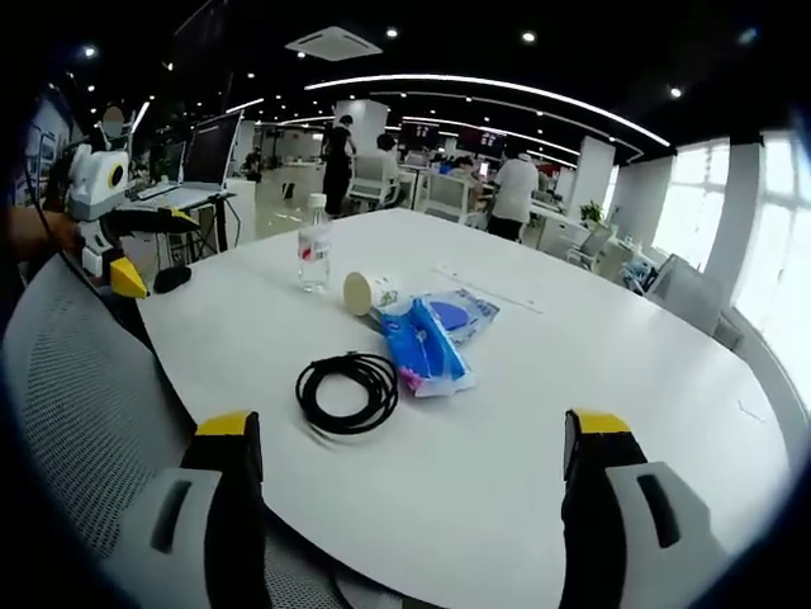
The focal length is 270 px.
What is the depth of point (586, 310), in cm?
62.3
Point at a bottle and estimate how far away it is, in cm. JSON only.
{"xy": [313, 235], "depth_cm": 42.5}
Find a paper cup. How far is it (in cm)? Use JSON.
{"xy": [368, 292], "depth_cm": 40.7}
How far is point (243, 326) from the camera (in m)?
0.353
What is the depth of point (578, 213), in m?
4.496
